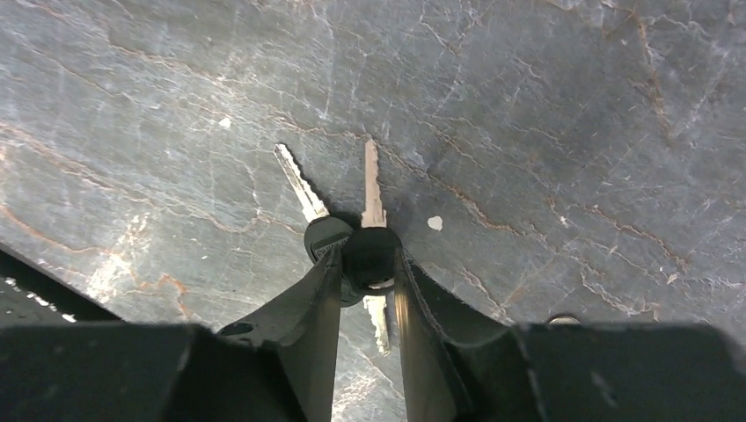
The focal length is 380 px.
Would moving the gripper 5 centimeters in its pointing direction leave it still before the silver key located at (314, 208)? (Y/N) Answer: N
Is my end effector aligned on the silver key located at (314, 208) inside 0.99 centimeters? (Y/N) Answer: N
